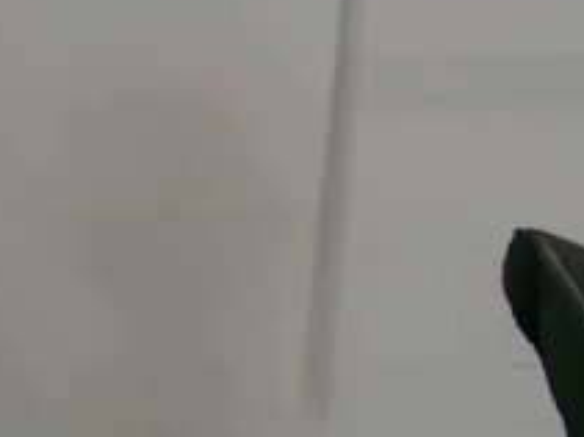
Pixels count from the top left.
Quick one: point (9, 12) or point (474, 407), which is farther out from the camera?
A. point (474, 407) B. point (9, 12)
A.
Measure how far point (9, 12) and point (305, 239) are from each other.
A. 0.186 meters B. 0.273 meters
A.
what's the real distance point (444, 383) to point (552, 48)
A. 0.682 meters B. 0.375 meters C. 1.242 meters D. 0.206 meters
D.
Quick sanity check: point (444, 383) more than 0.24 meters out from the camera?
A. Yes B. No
A.
